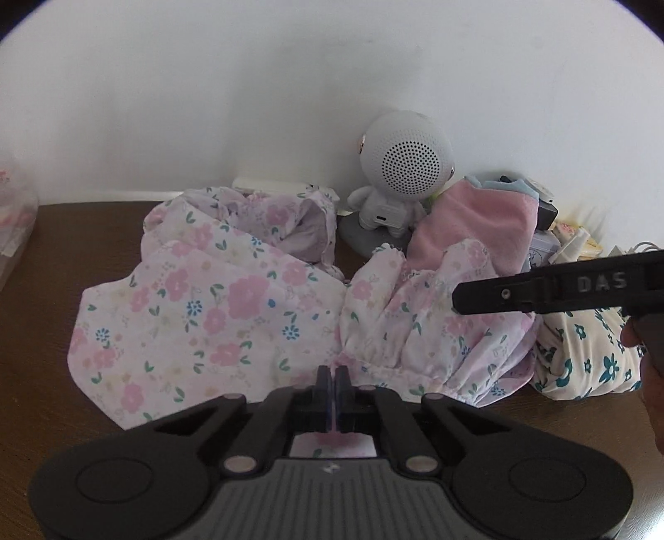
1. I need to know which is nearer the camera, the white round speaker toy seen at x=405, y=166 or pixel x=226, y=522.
Pixel x=226, y=522
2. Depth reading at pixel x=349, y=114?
Around 241 mm
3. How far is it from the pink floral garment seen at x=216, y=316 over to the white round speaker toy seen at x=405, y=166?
Around 183 mm
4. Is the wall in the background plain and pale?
Yes, it is
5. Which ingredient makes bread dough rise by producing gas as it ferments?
Yeast
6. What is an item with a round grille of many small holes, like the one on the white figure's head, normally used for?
Playing sound
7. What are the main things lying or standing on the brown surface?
Floral clothes, a white astronaut-like figure, pink cloth
